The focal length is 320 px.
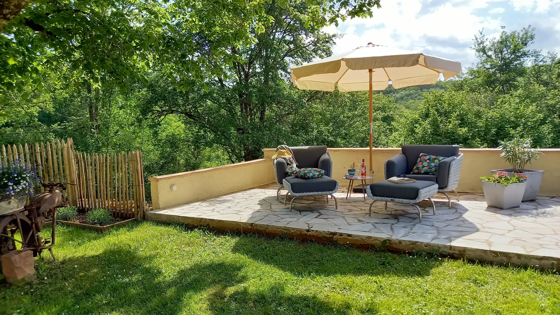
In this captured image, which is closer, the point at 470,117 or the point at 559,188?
the point at 559,188

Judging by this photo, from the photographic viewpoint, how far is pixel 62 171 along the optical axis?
5609 mm

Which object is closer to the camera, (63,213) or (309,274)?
(309,274)

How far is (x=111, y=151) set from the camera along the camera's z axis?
1364 centimetres

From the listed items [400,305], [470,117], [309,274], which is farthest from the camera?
[470,117]

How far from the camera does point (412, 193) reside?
13.3 ft

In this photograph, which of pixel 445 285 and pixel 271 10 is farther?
pixel 271 10

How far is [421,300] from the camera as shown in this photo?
8.14 feet

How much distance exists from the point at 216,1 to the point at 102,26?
2.24m

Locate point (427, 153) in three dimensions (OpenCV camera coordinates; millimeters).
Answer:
(2477, -61, 5355)

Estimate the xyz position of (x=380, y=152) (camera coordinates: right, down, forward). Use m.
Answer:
(2.00, -0.10, 6.37)

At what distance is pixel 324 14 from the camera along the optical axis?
470 centimetres

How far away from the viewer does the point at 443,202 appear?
17.0 ft

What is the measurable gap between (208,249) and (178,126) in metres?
10.9

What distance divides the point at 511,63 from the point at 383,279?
85.4 feet

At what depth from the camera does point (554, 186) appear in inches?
205

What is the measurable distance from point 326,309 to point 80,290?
2257 mm

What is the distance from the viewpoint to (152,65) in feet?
25.6

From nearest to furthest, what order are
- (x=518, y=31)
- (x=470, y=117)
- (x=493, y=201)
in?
(x=493, y=201), (x=470, y=117), (x=518, y=31)

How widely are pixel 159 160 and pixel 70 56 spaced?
9384mm

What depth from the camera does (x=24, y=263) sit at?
307cm

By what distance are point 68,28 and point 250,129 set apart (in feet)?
24.1

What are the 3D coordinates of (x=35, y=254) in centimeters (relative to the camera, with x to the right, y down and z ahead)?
(-263, 104, 343)
